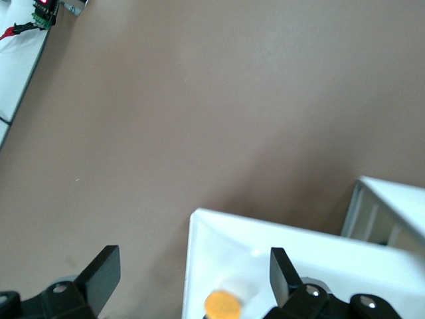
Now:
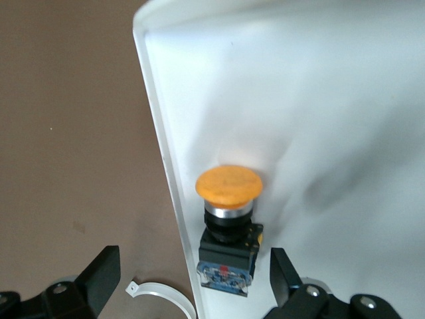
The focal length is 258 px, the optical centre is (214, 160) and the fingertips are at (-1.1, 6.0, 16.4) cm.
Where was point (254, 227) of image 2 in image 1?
out of view
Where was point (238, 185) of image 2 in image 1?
[228, 313]
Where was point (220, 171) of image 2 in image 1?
[220, 297]
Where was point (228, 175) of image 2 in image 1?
[224, 302]
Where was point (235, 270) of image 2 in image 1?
out of view
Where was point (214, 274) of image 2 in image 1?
out of view
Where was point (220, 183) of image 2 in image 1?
[219, 308]
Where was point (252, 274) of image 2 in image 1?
out of view
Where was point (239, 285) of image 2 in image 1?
out of view
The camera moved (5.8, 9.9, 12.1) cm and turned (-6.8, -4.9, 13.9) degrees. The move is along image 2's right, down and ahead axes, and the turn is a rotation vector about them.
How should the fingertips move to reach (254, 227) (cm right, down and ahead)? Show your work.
Same point in image 1: out of view, so can't triangulate
Estimated depth ≈ 18.0 cm
Right of the camera = (x - centre x) × depth / focal length = (254 - 214) × 18.0 / 258 = 2.8 cm
Down from the camera = (y - centre y) × depth / focal length = (227 - 160) × 18.0 / 258 = 4.7 cm
From the fingertips = (right, down, depth) - fingertips = (2.8, 4.7, 18.0) - (-1.1, 6.0, 16.4) = (3.9, -1.3, 1.6) cm
Would the fingertips close on that exact spot? no
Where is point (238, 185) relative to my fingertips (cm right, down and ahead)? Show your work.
Same point in image 1: (228, 313)
Lens distortion: small
With the camera's turn undone = (228, 313) rotated by (6.8, 4.9, -13.9) degrees = (280, 266)
Shift in y = 266 - 185 = 81 px
Pixels from centre = 266 - 160 = 106 px
Depth = (focal length × move down - pixels from centre × move ahead) / shift = (258 × 9.9 - 106 × 12.1) / 81 = (2554.2 - 1282.6) / 81 = 1271.6 / 81 = 15.7 cm
Right of the camera = (x - centre x) × depth / focal length = (238 - 214) × 15.7 / 258 = 1.5 cm
Down from the camera = (y - centre y) × depth / focal length = (185 - 160) × 15.7 / 258 = 1.5 cm
From the fingertips = (right, down, depth) - fingertips = (1.5, 1.5, 15.7) - (-1.1, 6.0, 16.4) = (2.6, -4.5, -0.7) cm
Would the fingertips close on that exact spot? no
